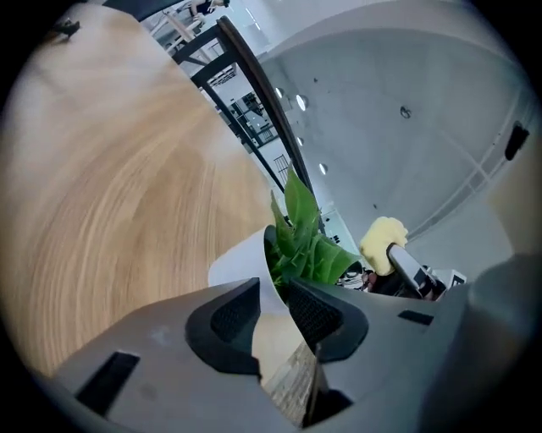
- Check whether the surface at x=344, y=194 lies at a greater depth than the surface at x=186, y=174. Yes or no?
- Yes
- Am I right that the surface at x=272, y=150 is closer to the camera than the surface at x=207, y=271, or not? Yes or no?
- No
- Judging by depth only, is the surface at x=201, y=187 nearer to the viewer than the surface at x=302, y=105? Yes or no?
- Yes
- Next, the distance between the surface at x=201, y=187 and the surface at x=344, y=194. Report lengths in cm. Answer in a sentence.
- I get 596.9 cm.
- What distance is the surface at x=178, y=204 from the camera at in cm? Answer in a sentence.
- It's 14.4 cm away.
